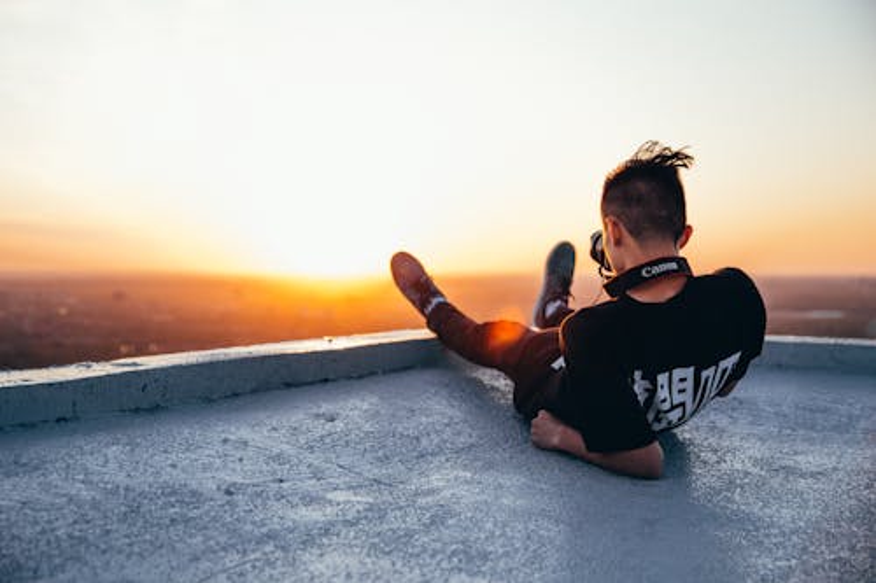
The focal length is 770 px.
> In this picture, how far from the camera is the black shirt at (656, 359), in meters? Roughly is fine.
around 1.5 m
